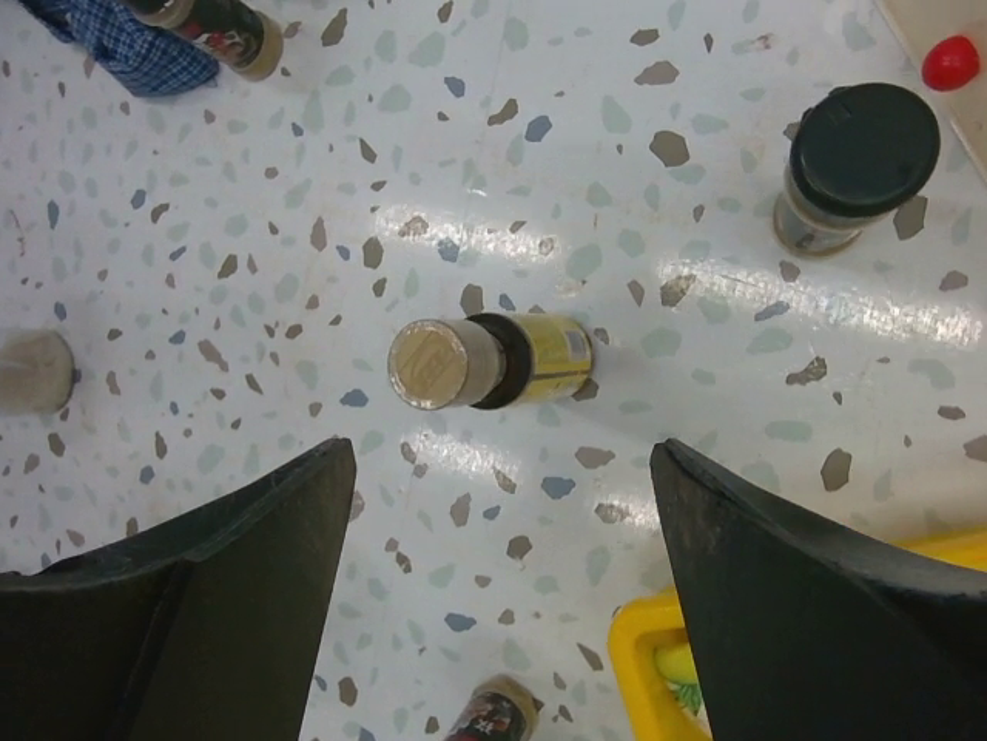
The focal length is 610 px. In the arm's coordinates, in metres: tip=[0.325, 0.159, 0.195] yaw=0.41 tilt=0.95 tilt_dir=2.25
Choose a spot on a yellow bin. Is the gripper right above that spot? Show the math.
Yellow bin: pixel (650, 624)
Going straight down, the gripper lands at: (625, 420)
Offset right in the picture ≈ 0.020 m
Offset up in the picture ≈ -0.083 m
Picture right, in the arm's axes = (cos(yaw), sin(yaw)) = (cos(0.41), sin(0.41)) = (0.917, 0.399)
Picture up, in the arm's axes = (-sin(yaw), cos(yaw)) = (-0.399, 0.917)
Move = offset right · picture right + offset up · picture up = 0.020 · (0.917, 0.399) + (-0.083) · (-0.399, 0.917) = (0.051, -0.068) m
Goal = tip + move = (0.325, 0.159) + (0.051, -0.068) = (0.376, 0.091) m
Length of the move = √(0.051² + (-0.068)²) = 0.085 m
Lined up (within 0.02 m)? 0.085 ≥ 0.02, so no
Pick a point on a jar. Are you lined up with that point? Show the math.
Jar: pixel (865, 147)
Going straight down, the gripper lands at: (625, 420)
Offset right in the picture ≈ 0.093 m
Offset up in the picture ≈ 0.089 m
Picture right, in the arm's axes = (cos(yaw), sin(yaw)) = (cos(0.41), sin(0.41)) = (0.917, 0.399)
Picture up, in the arm's axes = (-sin(yaw), cos(yaw)) = (-0.399, 0.917)
Move = offset right · picture right + offset up · picture up = 0.093 · (0.917, 0.399) + 0.089 · (-0.399, 0.917) = (0.050, 0.119) m
Goal = tip + move = (0.325, 0.159) + (0.050, 0.119) = (0.375, 0.278) m
Length of the move = √(0.050² + 0.119²) = 0.129 m
Lined up (within 0.02 m)? 0.129 ≥ 0.02, so no
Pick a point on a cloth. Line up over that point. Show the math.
Cloth: pixel (148, 60)
Going straight down, the gripper lands at: (625, 420)
Offset right in the picture ≈ -0.281 m
Offset up in the picture ≈ 0.220 m
Picture right, in the arm's axes = (cos(yaw), sin(yaw)) = (cos(0.41), sin(0.41)) = (0.917, 0.399)
Picture up, in the arm's axes = (-sin(yaw), cos(yaw)) = (-0.399, 0.917)
Move = offset right · picture right + offset up · picture up = -0.281 · (0.917, 0.399) + 0.220 · (-0.399, 0.917) = (-0.345, 0.090) m
Goal = tip + move = (0.325, 0.159) + (-0.345, 0.090) = (-0.020, 0.249) m
Length of the move = √((-0.345)² + 0.090²) = 0.357 m
Lined up already (within 0.02 m)? 0.357 ≥ 0.02, so no
